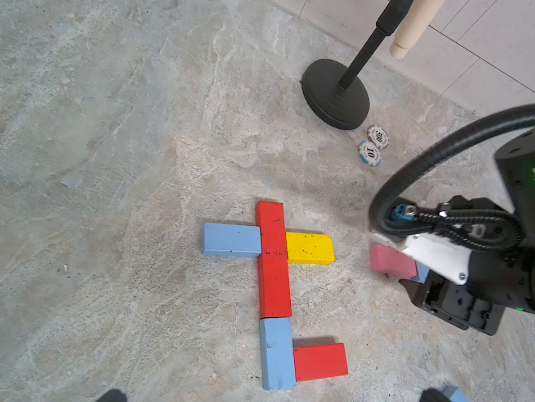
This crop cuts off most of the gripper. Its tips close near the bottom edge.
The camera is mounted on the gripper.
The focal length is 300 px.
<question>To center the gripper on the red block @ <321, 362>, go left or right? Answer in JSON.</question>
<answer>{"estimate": "right"}</answer>
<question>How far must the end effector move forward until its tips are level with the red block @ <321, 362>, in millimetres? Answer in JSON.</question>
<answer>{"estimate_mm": 149}</answer>
